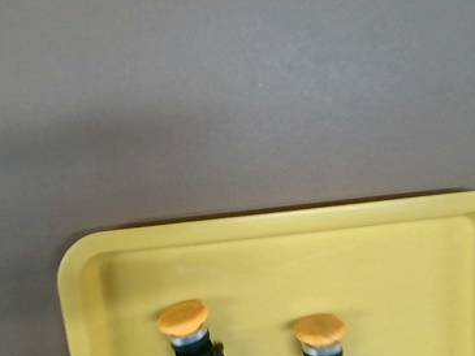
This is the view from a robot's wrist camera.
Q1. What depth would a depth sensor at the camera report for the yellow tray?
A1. 0.383 m

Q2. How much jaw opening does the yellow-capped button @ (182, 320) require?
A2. 0.035 m

